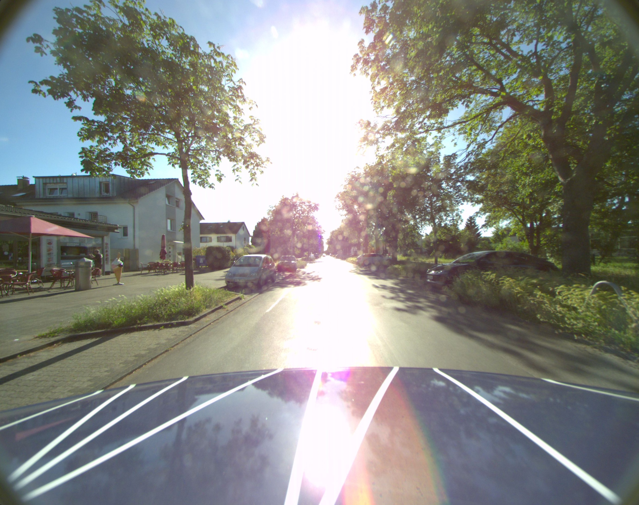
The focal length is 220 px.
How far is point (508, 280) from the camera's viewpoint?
22.4 ft

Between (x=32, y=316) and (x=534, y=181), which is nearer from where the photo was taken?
(x=32, y=316)

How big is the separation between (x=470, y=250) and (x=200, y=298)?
28.1 m

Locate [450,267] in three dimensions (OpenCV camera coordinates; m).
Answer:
(5.47, 0.52, 9.45)

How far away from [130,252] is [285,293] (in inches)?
706

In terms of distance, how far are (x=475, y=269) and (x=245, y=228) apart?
50382 mm

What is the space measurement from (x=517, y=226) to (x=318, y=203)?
748 inches

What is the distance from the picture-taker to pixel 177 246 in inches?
1002

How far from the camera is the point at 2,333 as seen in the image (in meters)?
4.72

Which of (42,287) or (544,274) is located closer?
(544,274)

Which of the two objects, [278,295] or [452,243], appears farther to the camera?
[452,243]

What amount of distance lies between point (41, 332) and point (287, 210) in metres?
22.8

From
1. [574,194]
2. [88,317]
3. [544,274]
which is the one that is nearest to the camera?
[88,317]

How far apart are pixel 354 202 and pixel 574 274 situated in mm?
15957

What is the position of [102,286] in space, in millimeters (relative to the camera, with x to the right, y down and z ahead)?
(-10777, 1541, 11082)

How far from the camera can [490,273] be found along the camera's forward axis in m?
7.09

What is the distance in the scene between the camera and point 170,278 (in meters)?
14.6

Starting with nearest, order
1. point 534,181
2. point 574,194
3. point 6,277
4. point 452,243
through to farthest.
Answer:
point 574,194
point 6,277
point 534,181
point 452,243

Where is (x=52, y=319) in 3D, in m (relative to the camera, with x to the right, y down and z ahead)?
(-6.78, 1.62, 5.68)

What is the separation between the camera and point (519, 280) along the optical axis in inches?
254

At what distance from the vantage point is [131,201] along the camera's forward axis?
19.7 meters

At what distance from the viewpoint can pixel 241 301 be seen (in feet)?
26.7

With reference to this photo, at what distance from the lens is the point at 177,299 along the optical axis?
6673mm
